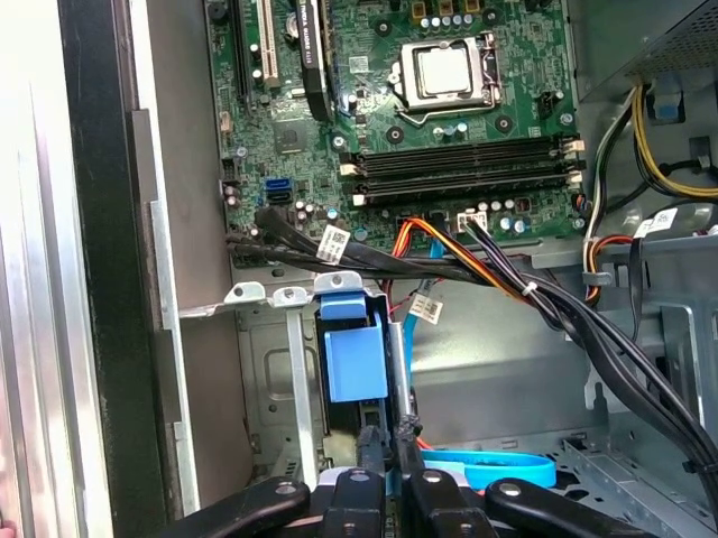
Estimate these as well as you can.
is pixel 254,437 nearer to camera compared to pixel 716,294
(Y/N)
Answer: N.
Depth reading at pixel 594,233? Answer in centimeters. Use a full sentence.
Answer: Pixel 594,233 has a depth from the camera of 29.2 centimetres.
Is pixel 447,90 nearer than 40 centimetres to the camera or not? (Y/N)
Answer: Y.
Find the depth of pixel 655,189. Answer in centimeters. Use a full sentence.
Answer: The scene depth at pixel 655,189 is 27.8 centimetres.
